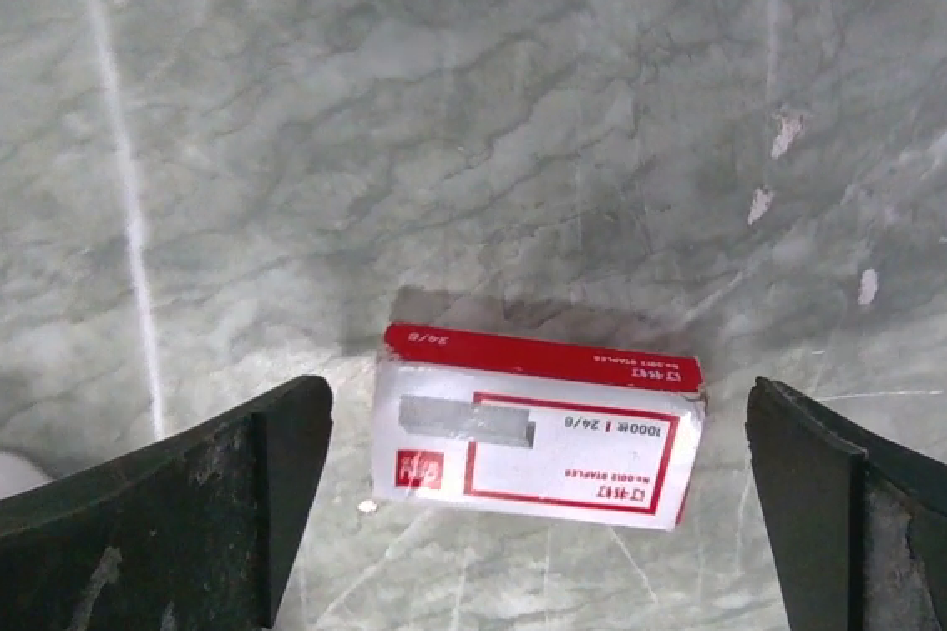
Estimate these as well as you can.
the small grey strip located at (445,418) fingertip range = 0.020 metres
